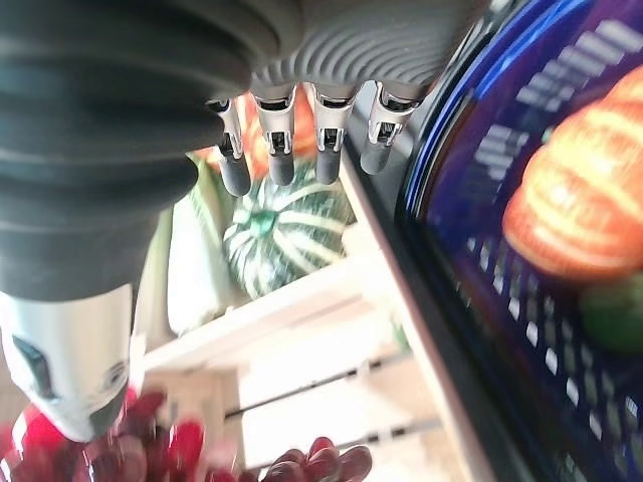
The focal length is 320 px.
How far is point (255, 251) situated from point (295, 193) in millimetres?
92

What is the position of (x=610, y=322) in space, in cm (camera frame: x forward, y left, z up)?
(29.8, -28.9, -6.6)

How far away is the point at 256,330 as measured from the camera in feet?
1.28

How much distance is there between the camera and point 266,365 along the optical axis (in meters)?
0.48

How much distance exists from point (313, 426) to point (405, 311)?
0.23m

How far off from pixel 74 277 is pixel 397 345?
0.39m

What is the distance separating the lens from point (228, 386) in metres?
0.48

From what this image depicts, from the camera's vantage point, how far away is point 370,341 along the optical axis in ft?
1.36

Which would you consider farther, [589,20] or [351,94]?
[589,20]

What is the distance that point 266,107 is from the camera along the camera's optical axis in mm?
127

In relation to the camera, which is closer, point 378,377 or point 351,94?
point 351,94

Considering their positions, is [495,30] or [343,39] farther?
[495,30]

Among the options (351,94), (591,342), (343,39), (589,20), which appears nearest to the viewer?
(343,39)

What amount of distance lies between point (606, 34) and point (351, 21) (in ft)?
1.07

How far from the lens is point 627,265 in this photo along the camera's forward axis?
0.26 meters

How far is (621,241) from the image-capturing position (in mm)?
253

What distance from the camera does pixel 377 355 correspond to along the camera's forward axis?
0.41m

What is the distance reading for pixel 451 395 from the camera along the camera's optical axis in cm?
24.0

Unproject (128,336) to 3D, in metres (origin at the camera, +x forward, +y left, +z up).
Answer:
(0.070, 0.040, -0.018)

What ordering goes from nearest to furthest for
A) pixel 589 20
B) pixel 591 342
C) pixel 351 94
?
1. pixel 351 94
2. pixel 589 20
3. pixel 591 342

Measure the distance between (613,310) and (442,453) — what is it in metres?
0.22

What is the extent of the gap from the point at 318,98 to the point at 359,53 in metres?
0.06

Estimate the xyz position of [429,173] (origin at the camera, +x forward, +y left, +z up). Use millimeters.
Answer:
(347, -135, 89)
